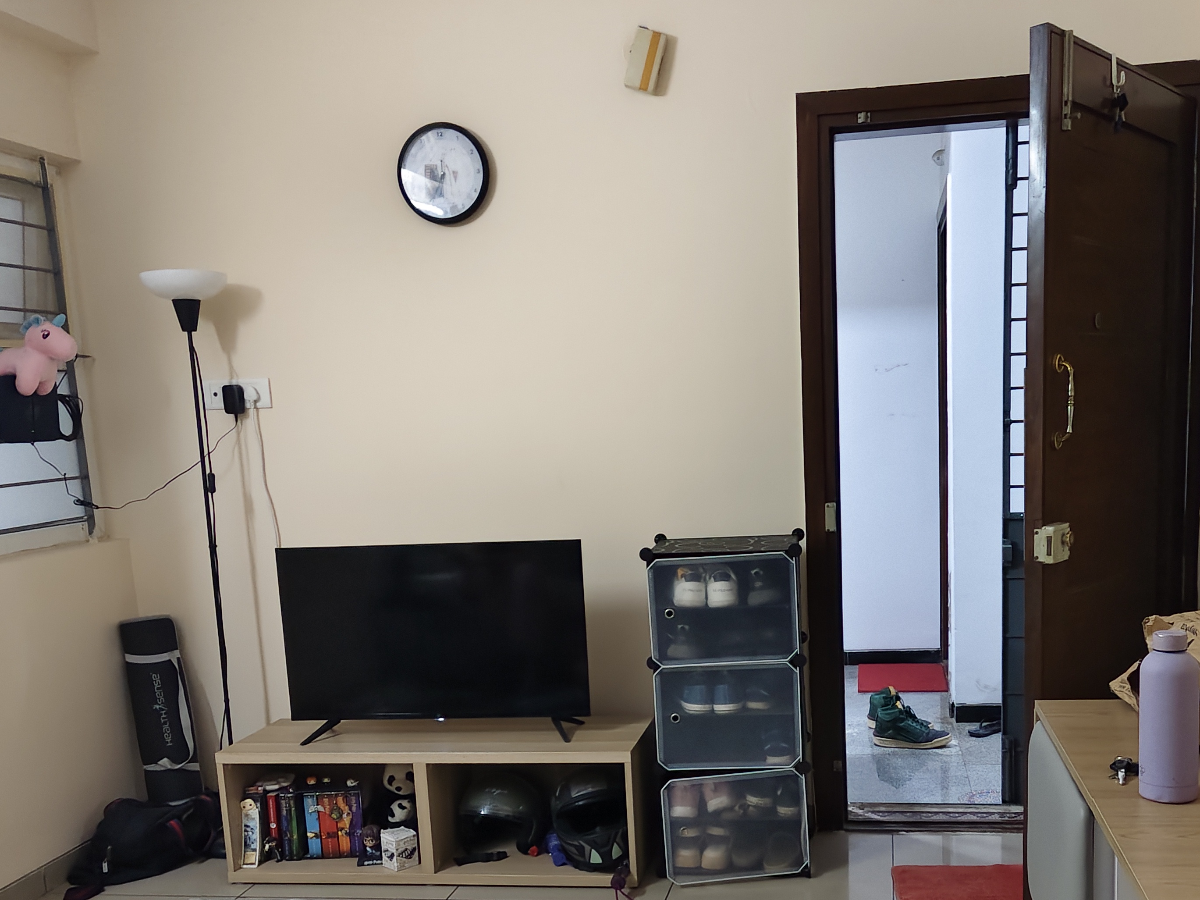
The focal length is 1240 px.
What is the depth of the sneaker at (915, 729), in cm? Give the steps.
Edge pixels: (872, 733), (951, 739)
Actual span parallel to the image plane ~ 30.2 cm
Apparent span = sqrt((951 - 872)**2 + (739 - 733)**2) = 79 px
Distance from the camera = focal length * actual span / apparent span = 1240 * 30.2 / 79 = 474.0 cm
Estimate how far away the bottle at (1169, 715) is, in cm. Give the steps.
Edge pixels: (1169, 628), (1169, 802)
Actual span parallel to the image plane ~ 23.2 cm
Apparent span = 802 - 628 = 174 px
Distance from the camera = focal length * actual span / apparent span = 1240 * 23.2 / 174 = 165.3 cm
